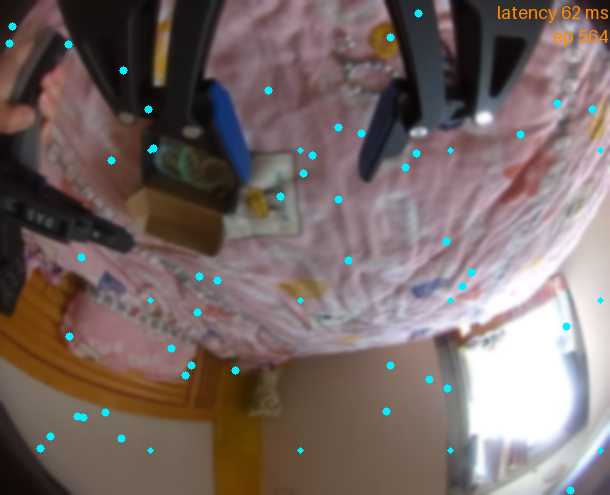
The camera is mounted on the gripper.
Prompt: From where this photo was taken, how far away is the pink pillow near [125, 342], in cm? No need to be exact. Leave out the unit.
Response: 65

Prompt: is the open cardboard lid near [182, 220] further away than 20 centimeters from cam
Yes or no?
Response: yes

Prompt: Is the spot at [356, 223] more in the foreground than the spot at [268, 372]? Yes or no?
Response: yes

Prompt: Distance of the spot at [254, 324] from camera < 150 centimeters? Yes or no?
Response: yes

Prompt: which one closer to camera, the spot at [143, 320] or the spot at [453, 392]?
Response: spot at [143, 320]

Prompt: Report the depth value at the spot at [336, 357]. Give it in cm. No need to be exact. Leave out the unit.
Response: 167

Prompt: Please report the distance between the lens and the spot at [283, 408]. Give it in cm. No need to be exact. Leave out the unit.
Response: 151

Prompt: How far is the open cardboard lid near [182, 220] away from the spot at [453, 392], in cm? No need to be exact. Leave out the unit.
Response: 248

